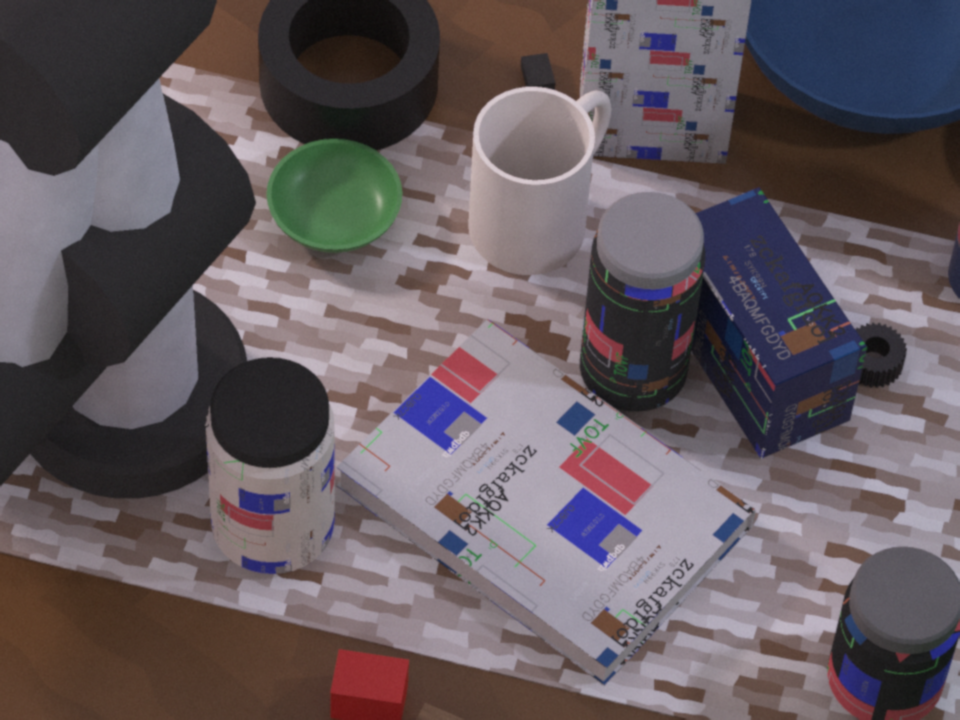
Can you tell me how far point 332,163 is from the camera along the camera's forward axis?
7.341ft

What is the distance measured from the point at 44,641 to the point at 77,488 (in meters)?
0.100

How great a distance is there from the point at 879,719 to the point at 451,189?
448 mm

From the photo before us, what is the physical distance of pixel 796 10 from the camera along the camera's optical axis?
2.319m

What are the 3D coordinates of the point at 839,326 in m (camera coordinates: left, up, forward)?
(-0.211, 0.020, 2.095)

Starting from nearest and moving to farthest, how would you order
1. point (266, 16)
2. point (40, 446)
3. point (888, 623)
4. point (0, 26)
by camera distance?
point (0, 26)
point (888, 623)
point (40, 446)
point (266, 16)

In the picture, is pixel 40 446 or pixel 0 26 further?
pixel 40 446

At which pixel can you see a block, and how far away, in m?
(537, 71), 2.284 m

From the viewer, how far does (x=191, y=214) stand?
1.963 metres

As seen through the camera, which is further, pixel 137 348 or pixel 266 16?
pixel 266 16

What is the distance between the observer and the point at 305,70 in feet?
7.310

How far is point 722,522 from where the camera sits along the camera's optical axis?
2.090 meters

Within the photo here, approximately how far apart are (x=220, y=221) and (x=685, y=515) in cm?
33.2

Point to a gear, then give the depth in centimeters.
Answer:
(886, 348), 217.4 centimeters

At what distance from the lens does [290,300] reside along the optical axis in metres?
2.191

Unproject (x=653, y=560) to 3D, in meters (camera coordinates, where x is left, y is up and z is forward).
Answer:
(-0.101, -0.116, 2.074)

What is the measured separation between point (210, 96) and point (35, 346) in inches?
14.06

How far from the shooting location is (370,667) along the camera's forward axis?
2.021m

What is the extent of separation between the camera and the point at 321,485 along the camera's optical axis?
202.4 cm
